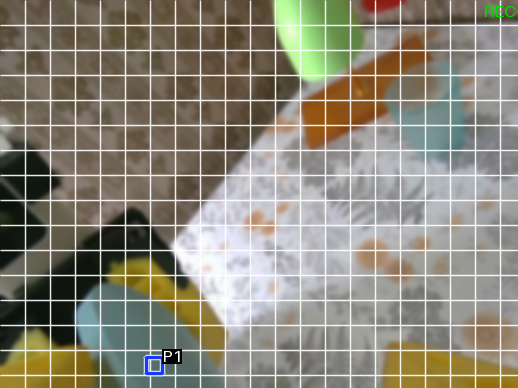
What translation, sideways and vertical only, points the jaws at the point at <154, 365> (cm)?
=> To center the point at <154, 365> on the tool axis, the gripper moves 2.3 cm to the left and 0.4 cm down.
